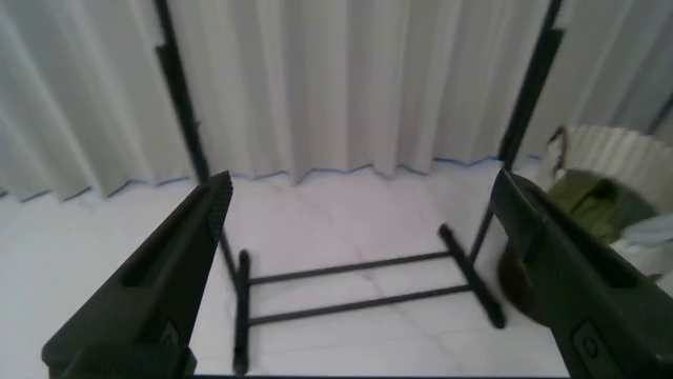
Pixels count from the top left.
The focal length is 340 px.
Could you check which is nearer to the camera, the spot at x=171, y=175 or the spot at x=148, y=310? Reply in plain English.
The spot at x=148, y=310 is the nearer one.

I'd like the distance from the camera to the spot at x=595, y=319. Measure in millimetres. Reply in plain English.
Depth: 119 millimetres.

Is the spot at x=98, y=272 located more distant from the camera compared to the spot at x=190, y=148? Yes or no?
yes

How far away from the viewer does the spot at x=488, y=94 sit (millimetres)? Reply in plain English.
Close to 1376 millimetres.

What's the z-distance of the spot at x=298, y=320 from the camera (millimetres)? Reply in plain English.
The depth is 997 millimetres.

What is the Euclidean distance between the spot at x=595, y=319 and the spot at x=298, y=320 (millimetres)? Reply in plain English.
I get 960 millimetres.

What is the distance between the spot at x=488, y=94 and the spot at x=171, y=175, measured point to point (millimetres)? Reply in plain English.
I'd say 1378 millimetres.

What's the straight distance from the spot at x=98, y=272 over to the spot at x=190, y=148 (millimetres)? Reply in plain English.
Just about 835 millimetres.

